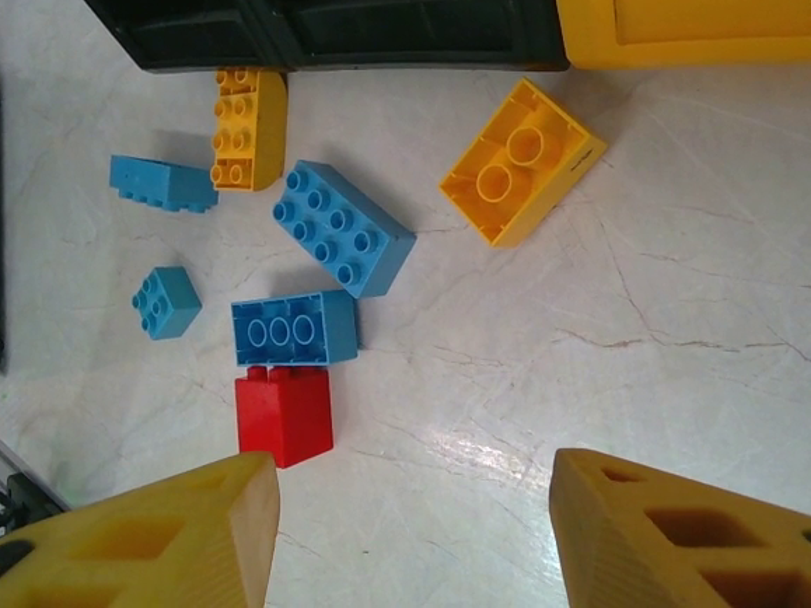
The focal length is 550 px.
### In top-left-origin pixel coordinates, is the y of the red brick located at (286, 416) minus the y of the blue bricks positive or negative?
Positive.

### Suppose the gripper grabbed at its current spot and missed the red brick located at (286, 416); from the camera's view, was the red brick located at (286, 416) to the left or right of the miss?
Left.

